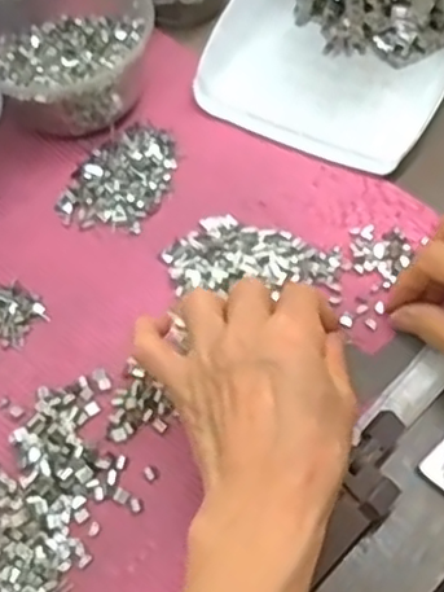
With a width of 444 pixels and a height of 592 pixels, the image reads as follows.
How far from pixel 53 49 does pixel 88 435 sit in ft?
0.883

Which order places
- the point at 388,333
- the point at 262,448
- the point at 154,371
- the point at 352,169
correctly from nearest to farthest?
the point at 262,448 < the point at 154,371 < the point at 388,333 < the point at 352,169

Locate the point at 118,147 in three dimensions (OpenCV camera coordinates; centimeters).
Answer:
(-6.3, -9.1, 49.1)

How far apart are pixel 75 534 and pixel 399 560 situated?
154 millimetres

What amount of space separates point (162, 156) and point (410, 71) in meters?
0.171

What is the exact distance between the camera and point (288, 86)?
0.524 metres

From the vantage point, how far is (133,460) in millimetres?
395

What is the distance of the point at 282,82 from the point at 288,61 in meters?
0.020

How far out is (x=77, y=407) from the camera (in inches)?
16.16

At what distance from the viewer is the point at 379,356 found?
1.357 ft

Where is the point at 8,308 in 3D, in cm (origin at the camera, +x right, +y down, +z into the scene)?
(-11.8, 0.7, 44.5)

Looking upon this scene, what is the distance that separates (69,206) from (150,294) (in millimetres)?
81

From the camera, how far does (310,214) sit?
467 mm

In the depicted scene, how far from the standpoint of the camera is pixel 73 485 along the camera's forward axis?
38.8 cm

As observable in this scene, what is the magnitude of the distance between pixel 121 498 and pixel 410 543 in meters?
0.141

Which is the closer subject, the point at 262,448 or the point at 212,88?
the point at 262,448

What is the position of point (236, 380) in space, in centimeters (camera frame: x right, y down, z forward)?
(0.6, 3.6, 33.9)

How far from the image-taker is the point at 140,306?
0.444 meters

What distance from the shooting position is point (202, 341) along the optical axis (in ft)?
1.187

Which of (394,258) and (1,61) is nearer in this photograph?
(394,258)

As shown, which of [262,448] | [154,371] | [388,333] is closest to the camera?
[262,448]

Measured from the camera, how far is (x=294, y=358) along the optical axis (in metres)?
0.334

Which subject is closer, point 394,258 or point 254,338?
point 254,338
